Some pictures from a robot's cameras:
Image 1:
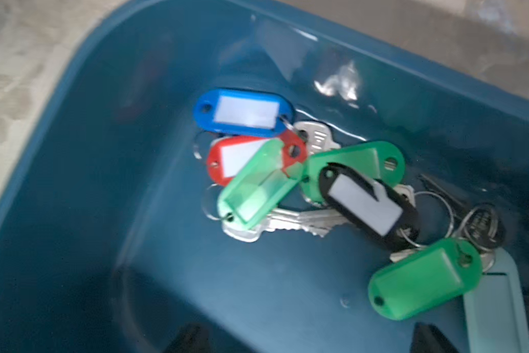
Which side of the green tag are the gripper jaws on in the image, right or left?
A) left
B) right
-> A
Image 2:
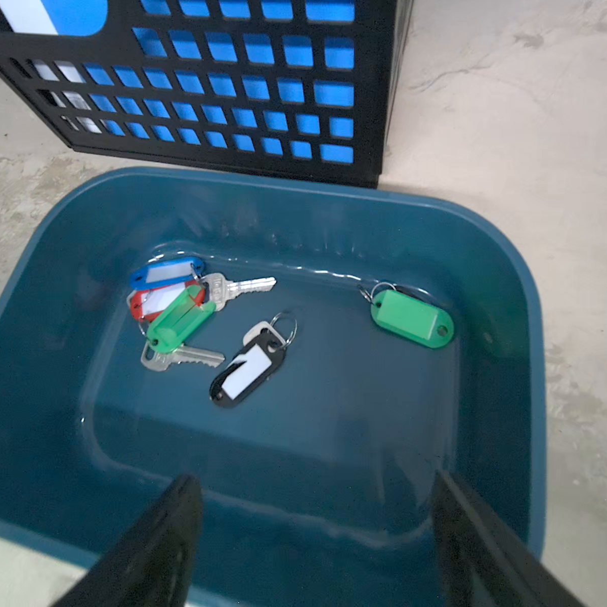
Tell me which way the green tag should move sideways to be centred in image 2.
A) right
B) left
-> B
